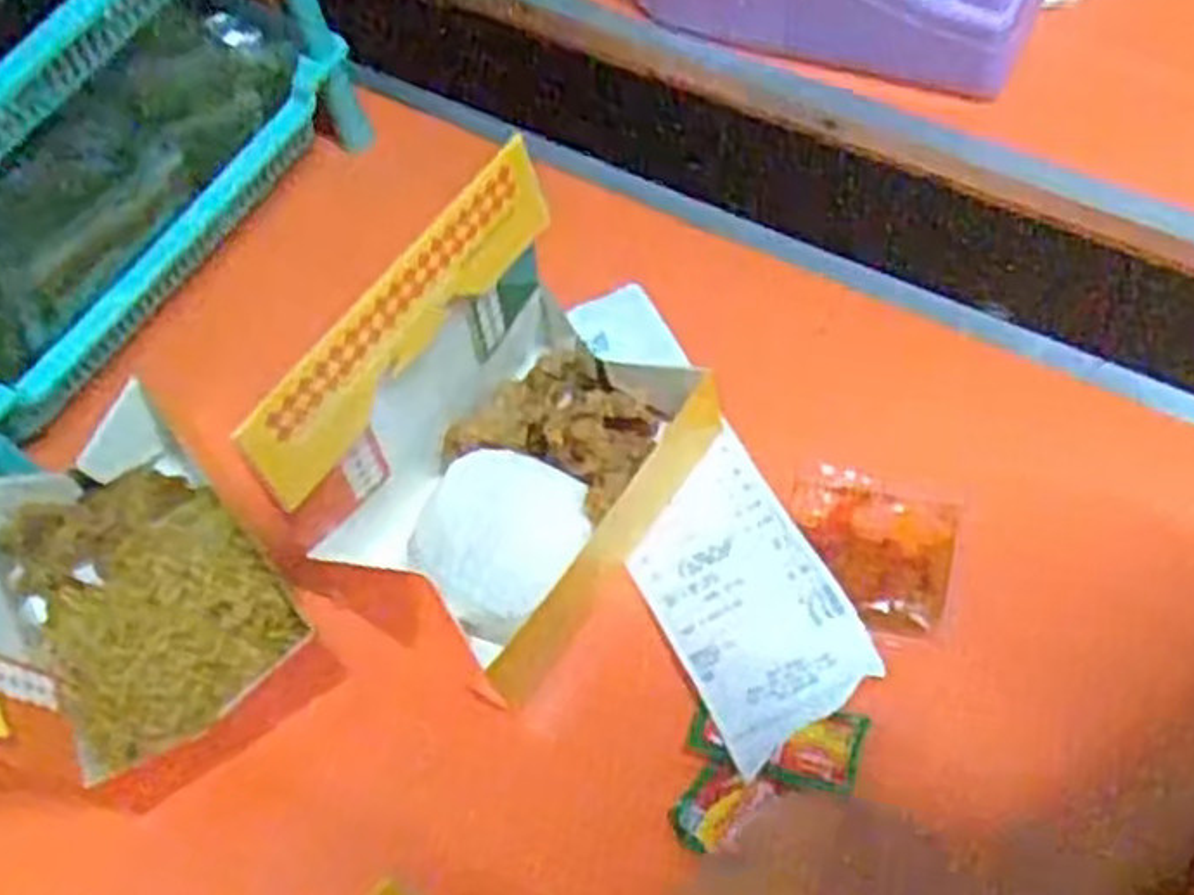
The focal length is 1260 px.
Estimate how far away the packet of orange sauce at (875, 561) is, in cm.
59.6
